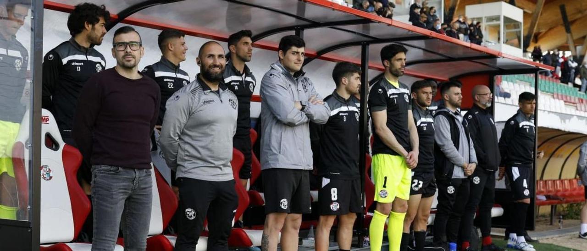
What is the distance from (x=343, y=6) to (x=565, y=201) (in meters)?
14.8

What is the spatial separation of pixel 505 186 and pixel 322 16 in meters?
7.30

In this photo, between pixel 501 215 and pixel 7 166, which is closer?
pixel 7 166

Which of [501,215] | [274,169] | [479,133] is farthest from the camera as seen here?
[501,215]

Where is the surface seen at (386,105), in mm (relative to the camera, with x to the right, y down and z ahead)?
(811, -178, 12266)

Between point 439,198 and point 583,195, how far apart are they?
1452cm

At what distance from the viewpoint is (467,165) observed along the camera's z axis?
14.6 meters

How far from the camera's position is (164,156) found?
8945 mm

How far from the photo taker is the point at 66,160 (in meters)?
8.90

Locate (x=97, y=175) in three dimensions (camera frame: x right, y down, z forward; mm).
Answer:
(-1035, 266, 7430)

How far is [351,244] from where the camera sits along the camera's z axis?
13.8 metres

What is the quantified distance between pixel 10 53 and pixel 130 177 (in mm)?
918

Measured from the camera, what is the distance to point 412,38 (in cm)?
1409

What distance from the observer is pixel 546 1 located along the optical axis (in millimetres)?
62000

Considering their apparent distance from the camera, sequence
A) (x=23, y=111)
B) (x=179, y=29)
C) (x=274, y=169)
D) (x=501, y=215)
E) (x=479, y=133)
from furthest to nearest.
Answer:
(x=501, y=215) > (x=479, y=133) > (x=179, y=29) > (x=274, y=169) > (x=23, y=111)

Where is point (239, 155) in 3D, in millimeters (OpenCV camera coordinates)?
(-424, 231, 10969)

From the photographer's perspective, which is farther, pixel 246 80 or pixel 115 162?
pixel 246 80

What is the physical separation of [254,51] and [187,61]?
1.17 m

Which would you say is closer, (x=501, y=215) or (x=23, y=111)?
(x=23, y=111)

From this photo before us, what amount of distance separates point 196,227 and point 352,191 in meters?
2.96

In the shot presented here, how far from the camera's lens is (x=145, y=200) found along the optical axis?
25.4ft

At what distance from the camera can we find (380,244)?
12398 mm

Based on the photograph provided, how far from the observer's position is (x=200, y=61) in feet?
30.2
